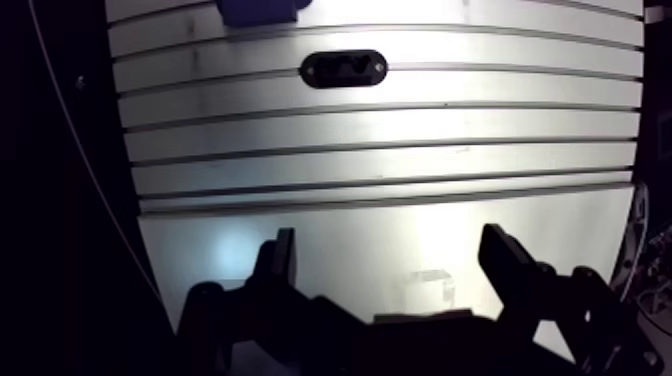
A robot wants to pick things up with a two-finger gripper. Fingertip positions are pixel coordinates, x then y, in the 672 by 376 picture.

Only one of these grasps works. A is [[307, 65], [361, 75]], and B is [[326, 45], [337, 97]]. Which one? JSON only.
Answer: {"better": "B", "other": "too_narrow"}

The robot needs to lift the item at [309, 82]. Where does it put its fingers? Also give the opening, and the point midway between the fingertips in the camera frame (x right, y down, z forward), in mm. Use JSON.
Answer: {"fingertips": [[341, 44], [345, 94]], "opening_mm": 62, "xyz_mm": [27, -148, 447]}

